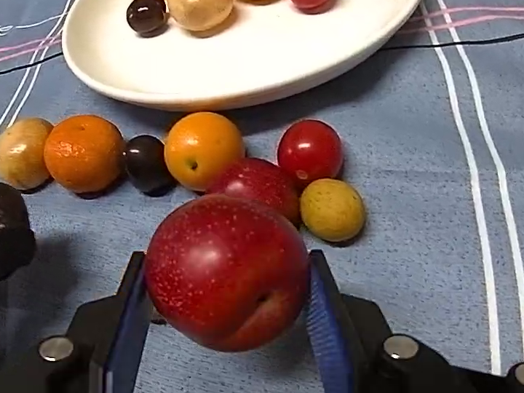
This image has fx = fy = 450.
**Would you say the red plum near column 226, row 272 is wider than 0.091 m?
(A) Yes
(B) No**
B

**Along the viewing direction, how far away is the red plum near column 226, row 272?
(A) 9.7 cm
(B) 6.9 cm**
A

